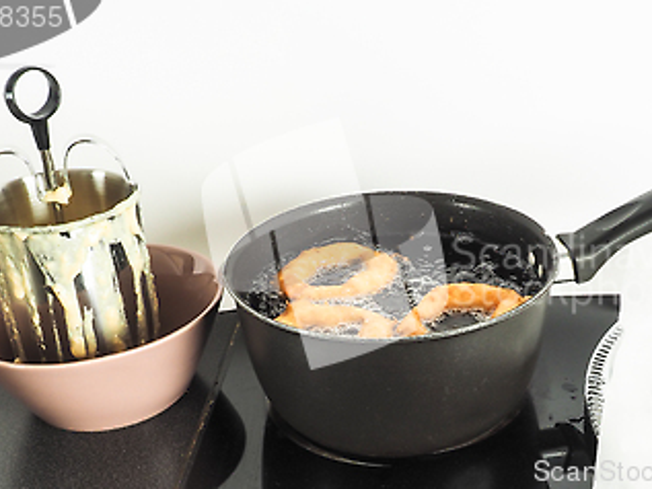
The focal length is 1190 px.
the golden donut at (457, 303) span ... 7.9 cm
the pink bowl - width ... 13.7 cm
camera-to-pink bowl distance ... 73.1 cm
